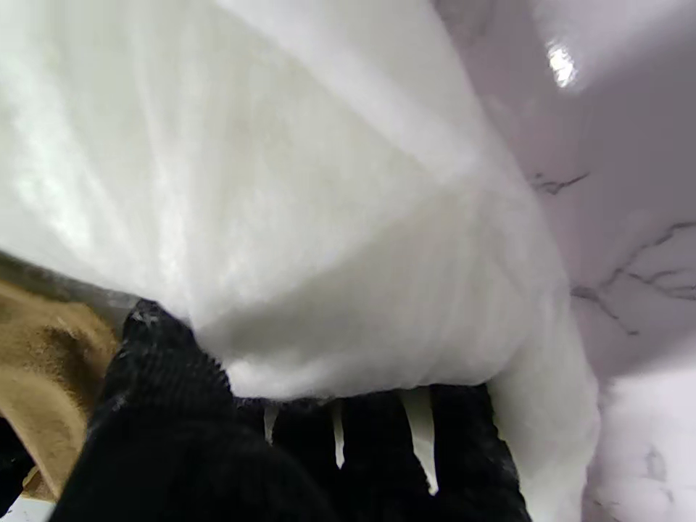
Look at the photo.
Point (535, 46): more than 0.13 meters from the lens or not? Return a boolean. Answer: false
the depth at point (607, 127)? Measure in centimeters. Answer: I'd say 10.5 centimeters.
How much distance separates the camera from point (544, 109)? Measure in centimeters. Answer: That's 11.0 centimeters.
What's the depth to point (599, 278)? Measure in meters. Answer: Somewhere near 0.122 meters.
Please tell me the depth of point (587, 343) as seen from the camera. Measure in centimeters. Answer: 13.3 centimeters or so.
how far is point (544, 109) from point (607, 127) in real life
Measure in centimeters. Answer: I get 1.5 centimeters.
